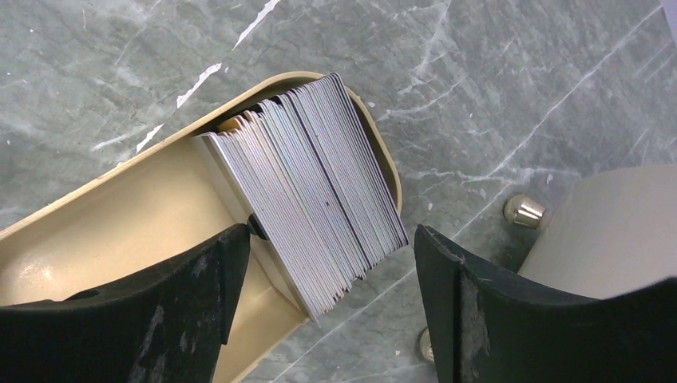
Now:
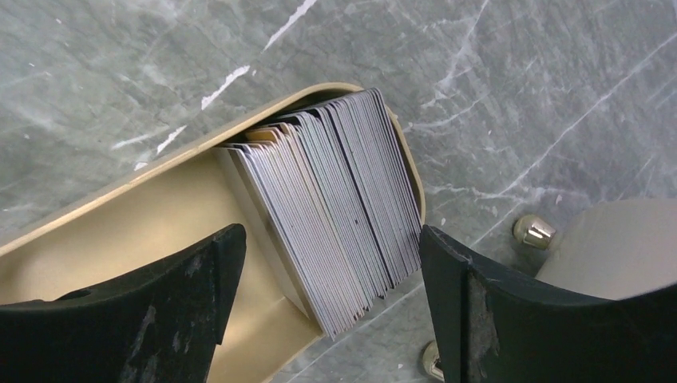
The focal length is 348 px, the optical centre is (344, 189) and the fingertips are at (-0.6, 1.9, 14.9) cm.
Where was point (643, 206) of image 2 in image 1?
[627, 177]
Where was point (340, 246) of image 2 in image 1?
[312, 227]
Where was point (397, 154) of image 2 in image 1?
[362, 135]
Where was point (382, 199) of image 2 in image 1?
[351, 180]
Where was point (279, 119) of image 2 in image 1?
[245, 109]
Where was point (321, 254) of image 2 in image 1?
[294, 236]
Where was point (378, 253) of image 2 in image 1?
[351, 233]
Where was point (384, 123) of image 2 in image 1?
[346, 106]
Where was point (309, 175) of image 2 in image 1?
[275, 158]
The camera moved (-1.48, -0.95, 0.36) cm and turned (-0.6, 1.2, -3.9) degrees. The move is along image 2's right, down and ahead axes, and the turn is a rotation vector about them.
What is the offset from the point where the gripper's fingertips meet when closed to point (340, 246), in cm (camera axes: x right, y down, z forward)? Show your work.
In image 1: (312, 227)
Lens distortion: small
With the camera's turn undone = (312, 227) rotated by (0.6, -1.2, 3.9) degrees = (302, 221)
Shift in x = 302 - 340 = -38 px
Pixels from centre = 302 - 344 = -42 px
Depth = (focal length × move right - pixels from centre × move ahead) / shift = (348 × (-1.48) - (-42) × 0.36) / (-38) = (-515.04 - (-15.12)) / (-38) = -499.92 / (-38) = 13.2 cm
Right of the camera = (x - centre x) × depth / focal length = (340 - 344) × 13.2 / 348 = -0.2 cm
Down from the camera = (y - centre y) × depth / focal length = (246 - 189) × 13.2 / 348 = 2.2 cm
Offset = (right, down, depth) - fingertips = (-0.2, 2.2, 13.2) - (-0.6, 1.9, 14.9) = (0.4, 0.3, -1.7) cm
Would the fingertips close on that exact spot? maybe
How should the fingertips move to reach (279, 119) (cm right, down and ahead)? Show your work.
In image 1: (245, 109)
Lens distortion: small
With the camera's turn undone = (245, 109) rotated by (0.6, -1.2, 3.9) degrees = (243, 98)
Shift in x = 243 - 279 = -36 px
Pixels from centre = 243 - 344 = -101 px
Depth = (focal length × move right - pixels from centre × move ahead) / shift = (348 × (-1.48) - (-101) × 0.36) / (-36) = (-515.04 - (-36.36)) / (-36) = -478.68 / (-36) = 13.3 cm
Right of the camera = (x - centre x) × depth / focal length = (279 - 344) × 13.3 / 348 = -2.5 cm
Down from the camera = (y - centre y) × depth / focal length = (119 - 189) × 13.3 / 348 = -2.7 cm
Offset = (right, down, depth) - fingertips = (-2.5, -2.7, 13.3) - (-0.6, 1.9, 14.9) = (-1.9, -4.6, -1.6) cm
Would the fingertips close on that exact spot? no
